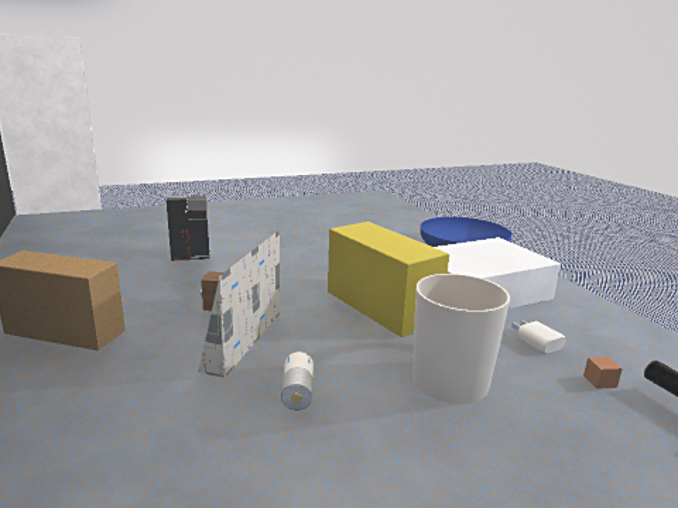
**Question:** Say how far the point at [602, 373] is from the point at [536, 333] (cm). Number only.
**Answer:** 8

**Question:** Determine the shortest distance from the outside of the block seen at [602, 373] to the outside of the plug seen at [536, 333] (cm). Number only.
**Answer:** 4

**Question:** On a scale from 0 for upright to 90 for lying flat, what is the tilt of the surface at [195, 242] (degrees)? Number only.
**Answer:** 0

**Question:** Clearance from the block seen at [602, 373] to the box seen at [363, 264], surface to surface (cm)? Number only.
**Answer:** 15

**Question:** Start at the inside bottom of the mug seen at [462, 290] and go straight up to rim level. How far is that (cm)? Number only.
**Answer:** 9

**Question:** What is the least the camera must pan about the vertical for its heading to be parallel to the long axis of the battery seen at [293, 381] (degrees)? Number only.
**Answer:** 2

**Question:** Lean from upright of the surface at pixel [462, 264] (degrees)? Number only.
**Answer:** 90

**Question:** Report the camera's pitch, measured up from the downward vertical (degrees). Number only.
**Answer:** 70

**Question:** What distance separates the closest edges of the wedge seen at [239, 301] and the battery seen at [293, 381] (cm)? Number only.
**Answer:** 5

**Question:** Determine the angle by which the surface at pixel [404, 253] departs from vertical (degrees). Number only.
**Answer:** 89

